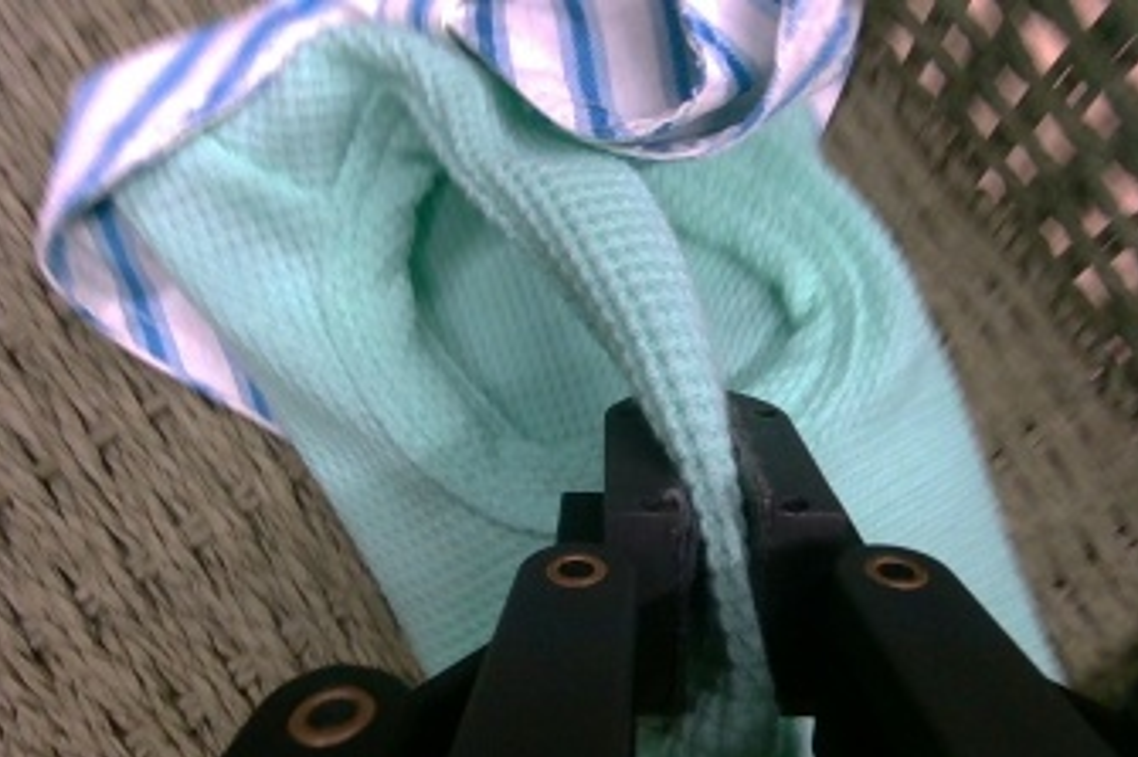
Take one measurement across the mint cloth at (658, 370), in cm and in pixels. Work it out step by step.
Real span ≈ 10.4 cm
Endpoints: (376, 566), (873, 222)
Apparent span = √((873 − 376)² + (566 − 222)²) = 604 px
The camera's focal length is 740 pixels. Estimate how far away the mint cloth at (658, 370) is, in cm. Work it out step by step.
Depth = focal length × real span ÷ apparent span = 740 × 10.4 ÷ 604 = 12.7 cm
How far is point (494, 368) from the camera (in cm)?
12.5
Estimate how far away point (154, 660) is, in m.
0.131
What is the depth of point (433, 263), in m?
0.127
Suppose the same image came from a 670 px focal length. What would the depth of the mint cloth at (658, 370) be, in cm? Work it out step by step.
Depth = focal length × real span ÷ apparent span = 670 × 10.4 ÷ 604 = 11.5 cm
